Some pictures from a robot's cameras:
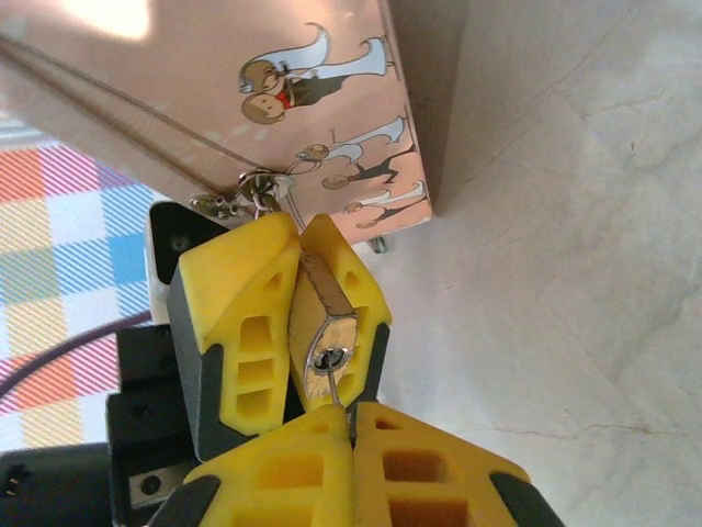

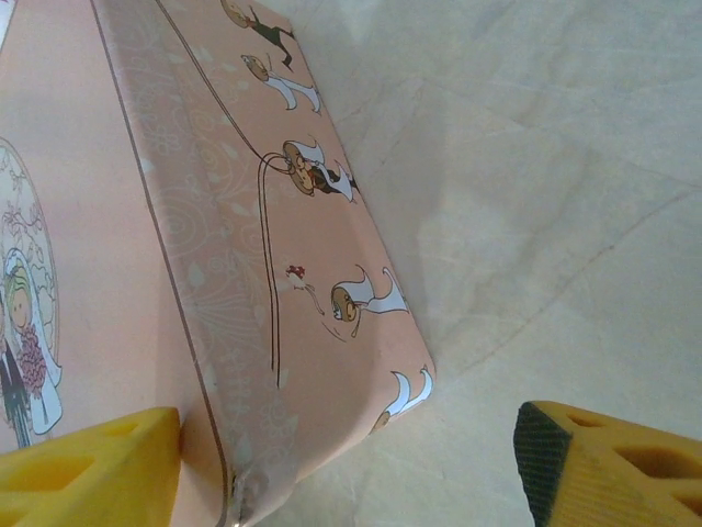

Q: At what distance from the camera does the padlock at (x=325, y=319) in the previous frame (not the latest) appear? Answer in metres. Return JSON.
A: {"result_m": 0.101}
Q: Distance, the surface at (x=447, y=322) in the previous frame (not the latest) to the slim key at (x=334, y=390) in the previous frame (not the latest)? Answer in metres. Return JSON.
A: {"result_m": 0.160}
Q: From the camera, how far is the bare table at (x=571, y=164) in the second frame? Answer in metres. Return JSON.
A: {"result_m": 0.121}
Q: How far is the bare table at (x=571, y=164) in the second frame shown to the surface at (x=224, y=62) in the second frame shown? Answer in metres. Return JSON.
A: {"result_m": 0.110}
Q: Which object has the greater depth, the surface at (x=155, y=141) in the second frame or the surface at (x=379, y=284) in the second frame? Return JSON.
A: {"result": "surface at (x=379, y=284) in the second frame"}
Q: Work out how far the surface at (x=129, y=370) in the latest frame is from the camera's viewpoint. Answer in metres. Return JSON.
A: {"result_m": 0.108}
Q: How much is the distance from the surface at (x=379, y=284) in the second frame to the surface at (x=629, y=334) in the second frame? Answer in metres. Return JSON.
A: {"result_m": 0.073}
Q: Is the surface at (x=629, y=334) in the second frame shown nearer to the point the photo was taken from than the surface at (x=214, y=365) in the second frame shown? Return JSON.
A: {"result": false}
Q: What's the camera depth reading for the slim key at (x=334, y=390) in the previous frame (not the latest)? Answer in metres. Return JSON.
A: {"result_m": 0.117}
